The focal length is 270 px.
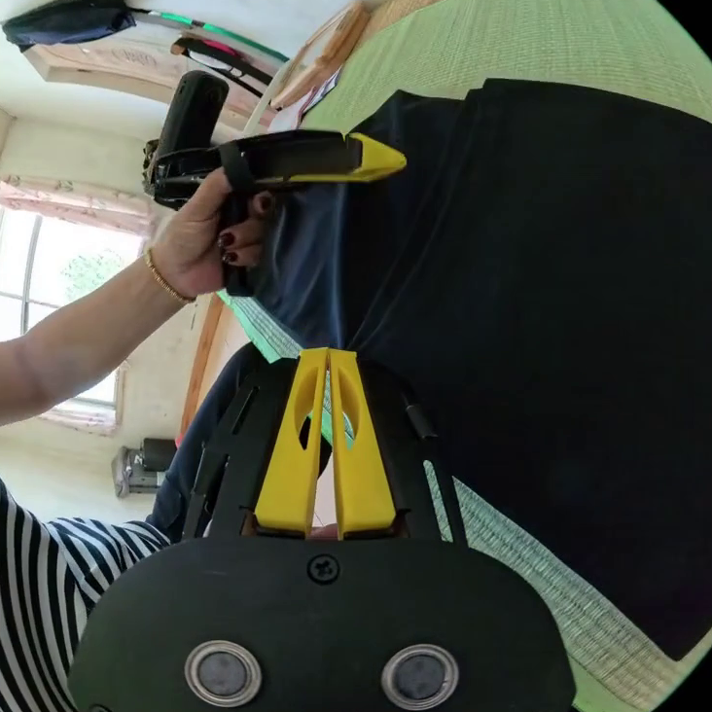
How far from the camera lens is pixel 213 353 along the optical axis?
2631 millimetres

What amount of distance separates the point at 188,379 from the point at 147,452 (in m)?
1.014

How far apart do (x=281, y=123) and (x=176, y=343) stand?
265.6cm

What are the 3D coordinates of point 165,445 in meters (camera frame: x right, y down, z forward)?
(-2.279, 1.104, 2.676)

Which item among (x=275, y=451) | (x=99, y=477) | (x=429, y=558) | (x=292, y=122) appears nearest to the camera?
(x=429, y=558)

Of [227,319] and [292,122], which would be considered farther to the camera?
[227,319]

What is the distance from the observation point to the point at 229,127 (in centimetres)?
130.3

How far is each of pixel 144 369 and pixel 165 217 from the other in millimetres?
1623

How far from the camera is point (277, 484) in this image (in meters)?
0.064

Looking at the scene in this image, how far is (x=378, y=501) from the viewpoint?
63mm

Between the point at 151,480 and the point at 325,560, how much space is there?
3625 mm

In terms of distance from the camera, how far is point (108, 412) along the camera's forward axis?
2329 millimetres

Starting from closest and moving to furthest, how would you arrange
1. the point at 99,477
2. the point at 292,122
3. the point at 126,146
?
the point at 292,122, the point at 126,146, the point at 99,477

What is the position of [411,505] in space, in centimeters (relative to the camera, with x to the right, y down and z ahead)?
(1.5, 3.7, 6.3)

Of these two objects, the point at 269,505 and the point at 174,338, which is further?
the point at 174,338

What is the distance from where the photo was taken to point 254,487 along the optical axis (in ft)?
0.202

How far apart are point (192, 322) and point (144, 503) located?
2.250m

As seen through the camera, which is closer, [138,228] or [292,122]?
[292,122]

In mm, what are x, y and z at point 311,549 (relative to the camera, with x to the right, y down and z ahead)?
(-8, 39, 46)

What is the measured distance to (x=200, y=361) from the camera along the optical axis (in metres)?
2.706

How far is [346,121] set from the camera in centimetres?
33.5

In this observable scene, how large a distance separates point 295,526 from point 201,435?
1.106 ft

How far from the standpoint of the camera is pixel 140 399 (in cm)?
247.4
